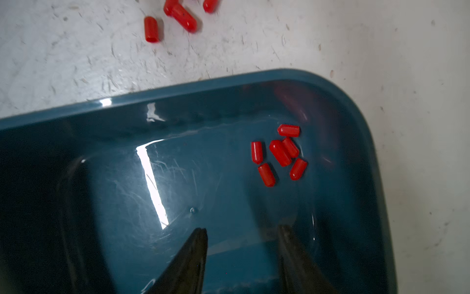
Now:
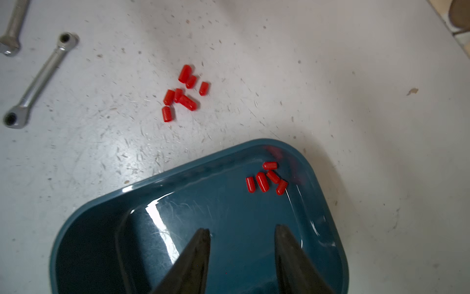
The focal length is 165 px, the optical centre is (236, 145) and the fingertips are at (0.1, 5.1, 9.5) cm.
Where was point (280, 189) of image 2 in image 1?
[296, 172]
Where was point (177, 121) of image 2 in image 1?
[165, 45]
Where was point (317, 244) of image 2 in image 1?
[336, 251]
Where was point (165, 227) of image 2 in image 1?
[131, 188]
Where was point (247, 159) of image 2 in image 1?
[257, 115]
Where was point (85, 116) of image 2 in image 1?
[31, 11]
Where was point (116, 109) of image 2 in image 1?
[78, 9]
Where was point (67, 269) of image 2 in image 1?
out of view
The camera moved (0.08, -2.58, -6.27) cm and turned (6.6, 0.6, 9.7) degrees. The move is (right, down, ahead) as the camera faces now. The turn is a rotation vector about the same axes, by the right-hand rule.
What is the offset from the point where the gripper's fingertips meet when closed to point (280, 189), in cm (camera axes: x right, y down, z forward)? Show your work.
In image 1: (296, 172)
Lens distortion: small
Corrected for the turn = (296, 172) rotated by (-6.6, -0.6, -9.7) degrees = (301, 181)
Parallax in x = 301 − 280 = 21 px
Pixels from centre = 301 − 236 = 65 px
Depth = (focal length × move right − pixels from centre × move ahead) ÷ parallax = (165 × 0.08 − 65 × (-6.27)) ÷ 21 = (13.2 − (-407.55)) ÷ 21 = 420.75 ÷ 21 = 20.0 cm
Right of the camera ≈ 5.3 cm
Down from the camera ≈ 5.0 cm
Offset = (right, down, depth) − fingertips = (5.3, 5.0, 20.0) − (0.1, 5.1, 9.5) = (5.2, -0.1, 10.5) cm
Between the fingers? no
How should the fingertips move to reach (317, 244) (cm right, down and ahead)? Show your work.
In image 1: (336, 251)
Lens distortion: small
Corrected for the turn = (336, 251) rotated by (-6.6, -0.6, -9.7) degrees = (361, 259)
Parallax in x = 361 − 317 = 44 px
Pixels from centre = 361 − 236 = 125 px
Depth = (focal length × move right − pixels from centre × move ahead) ÷ parallax = (165 × 0.08 − 125 × (-6.27)) ÷ 44 = (13.2 − (-783.75)) ÷ 44 = 796.95 ÷ 44 = 18.1 cm
Right of the camera ≈ 8.9 cm
Down from the camera ≈ 10.2 cm
Offset = (right, down, depth) − fingertips = (8.9, 10.2, 18.1) − (0.1, 5.1, 9.5) = (8.8, 5.1, 8.6) cm
Between the fingers? no
